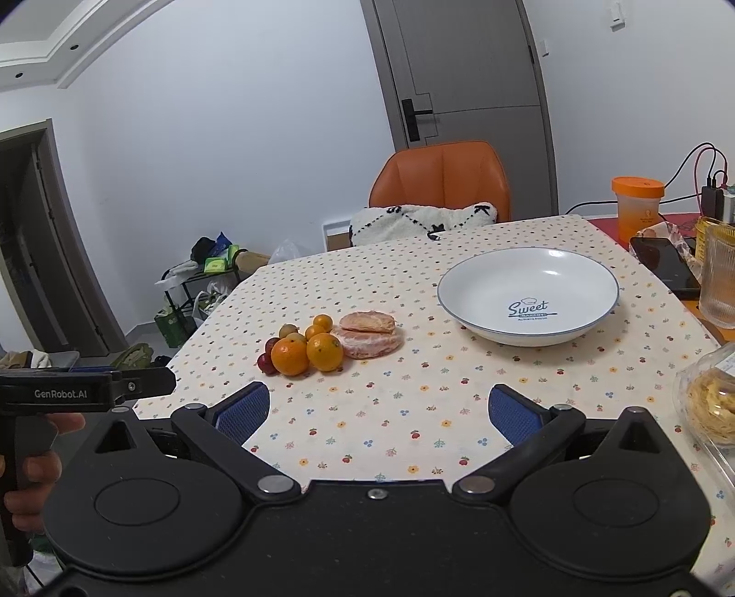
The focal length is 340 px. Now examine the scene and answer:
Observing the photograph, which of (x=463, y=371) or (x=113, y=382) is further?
(x=463, y=371)

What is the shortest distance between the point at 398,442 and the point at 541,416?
0.602 feet

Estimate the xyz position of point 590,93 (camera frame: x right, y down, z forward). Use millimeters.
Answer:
(901, -891, 1038)

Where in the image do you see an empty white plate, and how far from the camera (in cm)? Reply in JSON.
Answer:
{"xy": [528, 296], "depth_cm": 38.9}

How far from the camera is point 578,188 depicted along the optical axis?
145.0 cm

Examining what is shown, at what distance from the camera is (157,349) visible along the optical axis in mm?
2164

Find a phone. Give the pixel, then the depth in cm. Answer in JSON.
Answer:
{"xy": [666, 266], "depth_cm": 34.7}

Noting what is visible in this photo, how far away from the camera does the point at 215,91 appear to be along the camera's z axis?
5.170ft

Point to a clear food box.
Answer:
(710,404)

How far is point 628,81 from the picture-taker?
754 millimetres

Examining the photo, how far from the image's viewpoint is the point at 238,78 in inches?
60.80

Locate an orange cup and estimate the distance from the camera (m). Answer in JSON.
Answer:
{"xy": [636, 209], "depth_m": 0.432}

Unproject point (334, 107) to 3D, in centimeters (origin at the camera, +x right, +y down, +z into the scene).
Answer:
(-23.2, -106.2, 163.4)

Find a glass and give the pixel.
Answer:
[719, 275]

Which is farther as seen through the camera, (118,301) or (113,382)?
(118,301)

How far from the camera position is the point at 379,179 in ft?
3.71

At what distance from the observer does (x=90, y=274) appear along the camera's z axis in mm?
1995

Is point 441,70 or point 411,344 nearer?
point 411,344

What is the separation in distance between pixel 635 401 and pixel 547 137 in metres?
1.86

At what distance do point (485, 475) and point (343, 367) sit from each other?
1.003ft

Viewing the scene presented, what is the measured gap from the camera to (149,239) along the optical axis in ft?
6.68

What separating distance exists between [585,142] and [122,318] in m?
3.41
